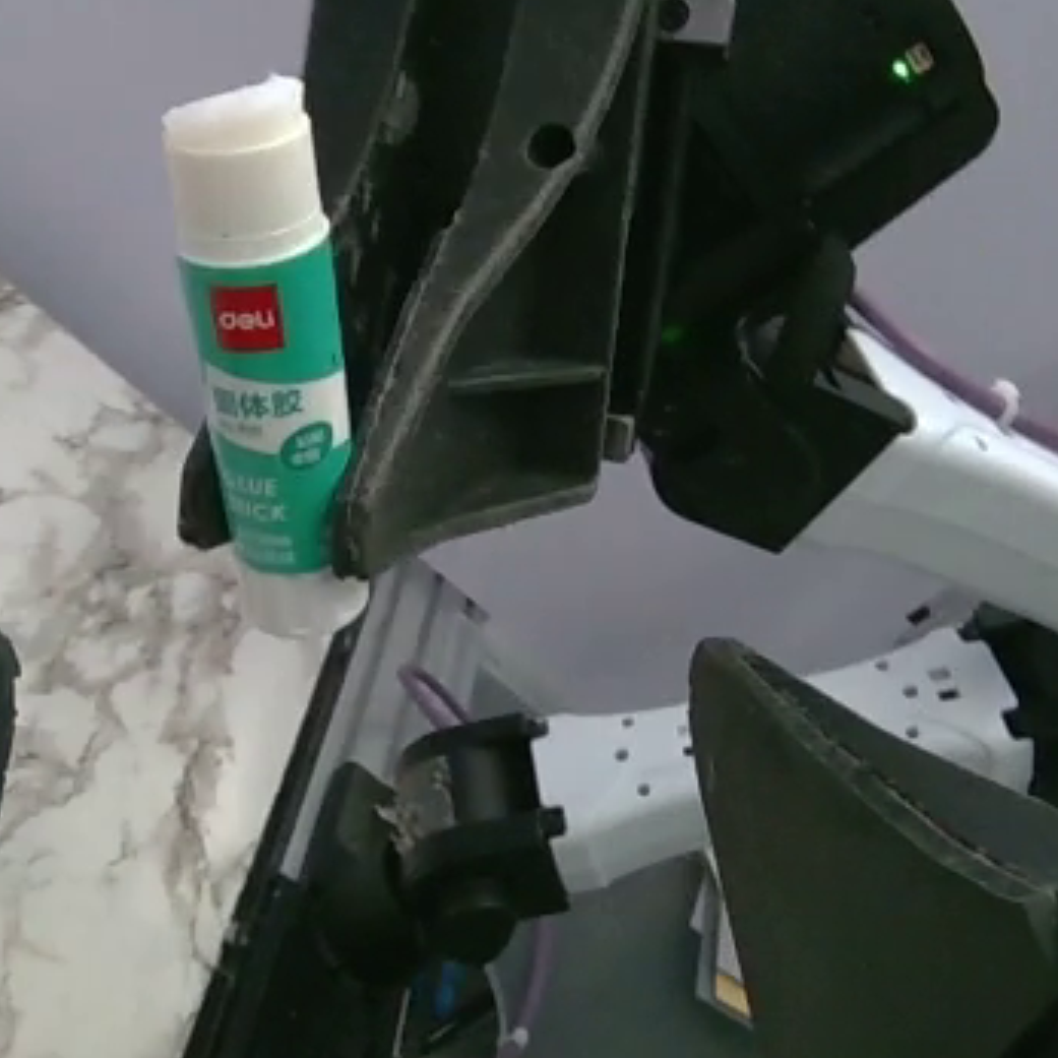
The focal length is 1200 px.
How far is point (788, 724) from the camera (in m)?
0.112
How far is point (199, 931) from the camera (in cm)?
53.9
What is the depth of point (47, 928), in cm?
49.0
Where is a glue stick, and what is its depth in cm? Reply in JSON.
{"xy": [254, 239], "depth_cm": 14.3}
